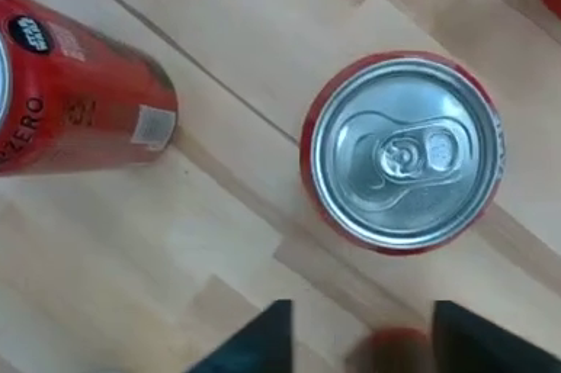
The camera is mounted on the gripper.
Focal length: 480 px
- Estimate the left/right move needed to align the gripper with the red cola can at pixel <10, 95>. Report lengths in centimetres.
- 10.9 cm left
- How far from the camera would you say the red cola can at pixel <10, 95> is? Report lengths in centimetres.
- About 14.4 cm
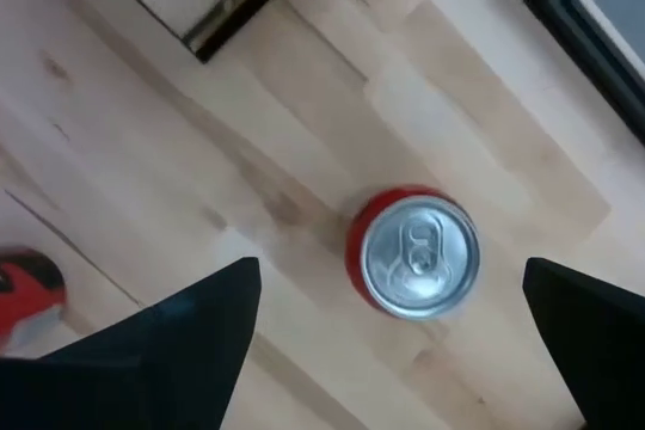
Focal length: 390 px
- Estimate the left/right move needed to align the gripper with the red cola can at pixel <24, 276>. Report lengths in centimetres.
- 22.0 cm left
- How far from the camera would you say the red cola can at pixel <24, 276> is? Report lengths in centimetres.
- About 23.6 cm
